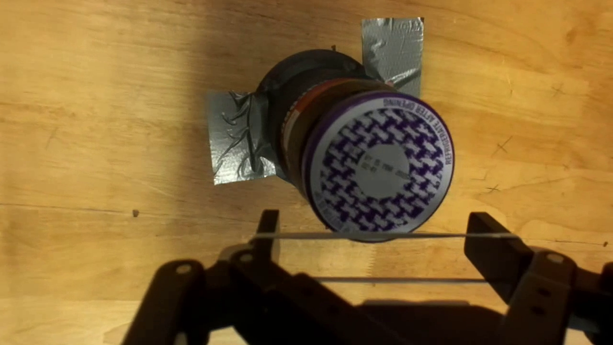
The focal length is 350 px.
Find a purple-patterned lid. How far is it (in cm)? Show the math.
Location: (377, 158)
Edge pixels: (302, 161), (454, 161)
Apparent span = 454 - 302 = 152 px
True span: about 6.5 cm
Distance = focal length * true span / apparent span = 350 * 6.5 / 152 = 15.0 cm
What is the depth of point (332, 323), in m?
0.079
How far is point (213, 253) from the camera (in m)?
0.294
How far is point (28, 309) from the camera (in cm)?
28.0
